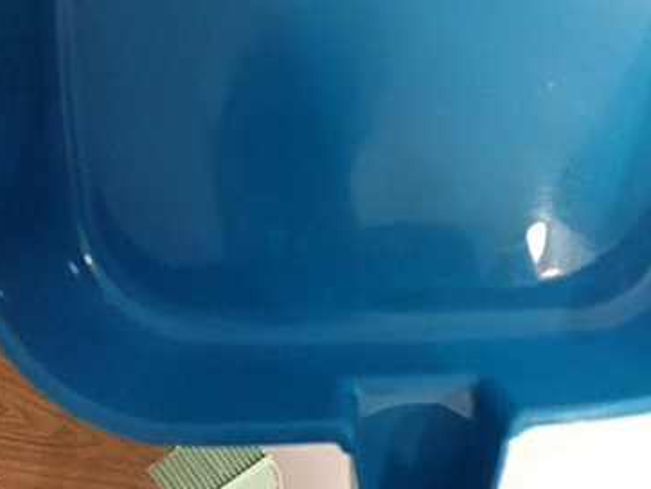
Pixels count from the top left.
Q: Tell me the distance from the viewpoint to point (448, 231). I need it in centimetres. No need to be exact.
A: approximately 9 cm
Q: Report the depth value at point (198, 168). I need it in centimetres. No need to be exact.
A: approximately 9 cm
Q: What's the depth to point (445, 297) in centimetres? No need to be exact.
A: approximately 9 cm
